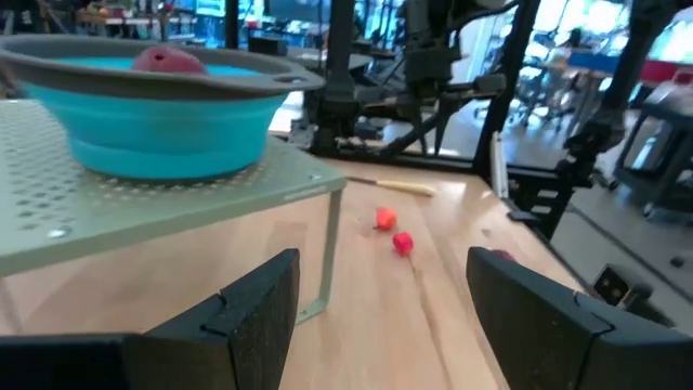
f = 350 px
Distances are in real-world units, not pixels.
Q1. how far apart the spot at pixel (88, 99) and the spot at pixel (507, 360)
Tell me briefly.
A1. The distance is about 22.4 centimetres.

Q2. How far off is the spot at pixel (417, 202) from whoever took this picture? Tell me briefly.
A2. Approximately 64.3 centimetres.

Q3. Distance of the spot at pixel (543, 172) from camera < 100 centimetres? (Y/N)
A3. Y

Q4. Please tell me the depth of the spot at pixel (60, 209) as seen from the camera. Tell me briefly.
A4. Approximately 20.1 centimetres.

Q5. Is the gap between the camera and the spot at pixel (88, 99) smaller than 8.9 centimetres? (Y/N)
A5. N

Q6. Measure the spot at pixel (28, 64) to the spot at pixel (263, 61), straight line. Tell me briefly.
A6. Straight line: 18.2 centimetres.

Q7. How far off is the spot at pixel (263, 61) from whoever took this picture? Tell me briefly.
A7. It's 32.6 centimetres away.

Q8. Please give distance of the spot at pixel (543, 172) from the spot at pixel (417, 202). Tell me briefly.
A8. Somewhere around 40.5 centimetres.

